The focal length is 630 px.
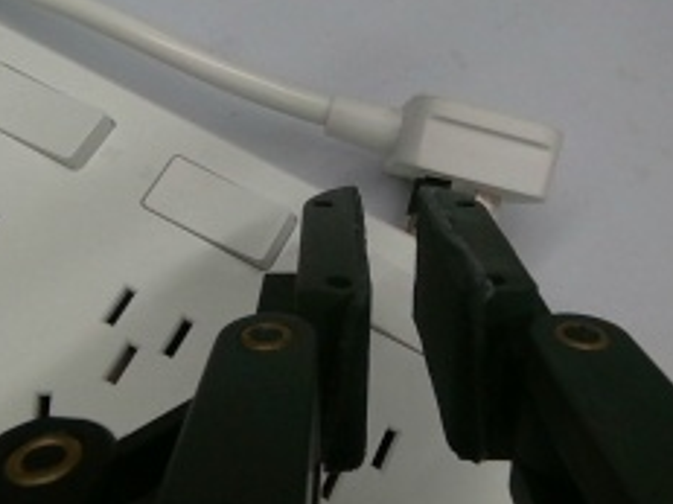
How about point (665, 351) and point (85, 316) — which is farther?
point (665, 351)

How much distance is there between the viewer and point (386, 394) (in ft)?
0.358

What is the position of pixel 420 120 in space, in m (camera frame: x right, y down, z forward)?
(0.018, -0.028, 0.134)

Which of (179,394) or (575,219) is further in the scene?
(575,219)

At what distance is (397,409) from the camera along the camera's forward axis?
0.371ft

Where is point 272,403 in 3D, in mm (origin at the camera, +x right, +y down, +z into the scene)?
(-6, 15, 63)

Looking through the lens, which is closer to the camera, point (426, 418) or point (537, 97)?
point (426, 418)

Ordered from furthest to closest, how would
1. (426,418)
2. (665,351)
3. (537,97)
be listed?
1. (537,97)
2. (665,351)
3. (426,418)

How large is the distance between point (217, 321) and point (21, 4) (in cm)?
10.9

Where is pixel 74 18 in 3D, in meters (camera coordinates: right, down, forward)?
(-0.063, -0.056, 0.152)

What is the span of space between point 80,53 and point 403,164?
0.297 feet

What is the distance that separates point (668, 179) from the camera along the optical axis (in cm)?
17.9

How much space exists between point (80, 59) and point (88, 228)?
2.39 inches

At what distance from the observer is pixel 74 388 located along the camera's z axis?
0.379 feet

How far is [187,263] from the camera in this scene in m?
0.126

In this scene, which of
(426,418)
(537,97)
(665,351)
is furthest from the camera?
(537,97)

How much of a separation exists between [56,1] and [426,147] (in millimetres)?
96

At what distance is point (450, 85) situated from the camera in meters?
0.178

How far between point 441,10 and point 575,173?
6.3cm

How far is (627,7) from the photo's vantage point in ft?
0.660

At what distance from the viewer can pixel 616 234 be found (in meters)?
0.170

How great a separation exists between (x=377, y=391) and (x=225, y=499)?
0.060 meters

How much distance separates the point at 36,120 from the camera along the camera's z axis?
0.130 meters
